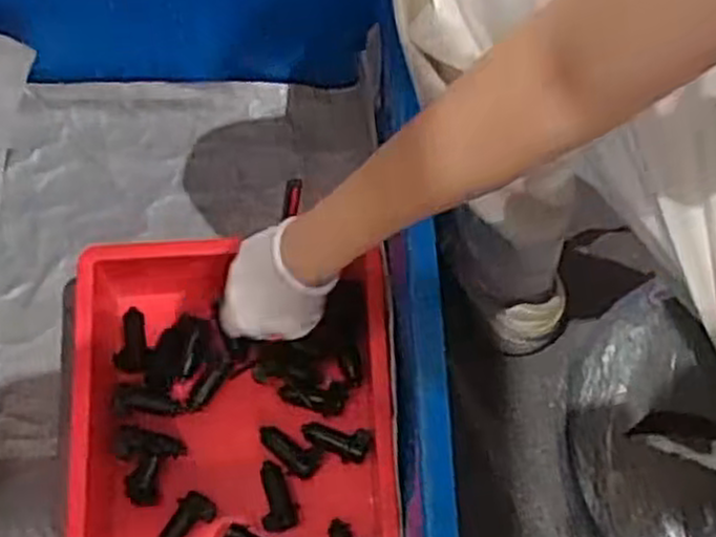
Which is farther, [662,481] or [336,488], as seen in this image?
[336,488]

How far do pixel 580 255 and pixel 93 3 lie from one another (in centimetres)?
52.4

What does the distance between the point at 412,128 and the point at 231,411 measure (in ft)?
1.197

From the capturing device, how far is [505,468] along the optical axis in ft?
2.428

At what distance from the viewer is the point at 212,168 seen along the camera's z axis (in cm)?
83.1

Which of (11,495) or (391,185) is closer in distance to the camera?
(391,185)

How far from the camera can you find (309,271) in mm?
550

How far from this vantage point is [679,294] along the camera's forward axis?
61.8 centimetres

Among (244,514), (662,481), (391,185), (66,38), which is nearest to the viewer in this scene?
(391,185)

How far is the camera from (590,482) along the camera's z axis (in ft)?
1.909

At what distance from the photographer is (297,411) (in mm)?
727

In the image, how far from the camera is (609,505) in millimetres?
569

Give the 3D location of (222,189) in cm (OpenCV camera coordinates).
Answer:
(-14.0, -7.8, 82.9)

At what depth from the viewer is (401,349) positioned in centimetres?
64.4

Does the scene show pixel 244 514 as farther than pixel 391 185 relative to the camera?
Yes

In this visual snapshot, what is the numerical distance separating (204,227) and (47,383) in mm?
219

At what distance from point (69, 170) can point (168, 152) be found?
105mm

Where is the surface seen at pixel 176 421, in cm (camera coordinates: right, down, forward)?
(-16.7, 14.1, 71.8)

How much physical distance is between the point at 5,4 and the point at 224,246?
30.2 cm

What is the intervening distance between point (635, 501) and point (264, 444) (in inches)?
12.66

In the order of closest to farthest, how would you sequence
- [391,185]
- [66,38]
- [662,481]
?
[391,185] → [662,481] → [66,38]

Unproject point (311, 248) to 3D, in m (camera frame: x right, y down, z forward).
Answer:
(-0.032, -0.012, 0.536)

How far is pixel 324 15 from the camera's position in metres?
0.801
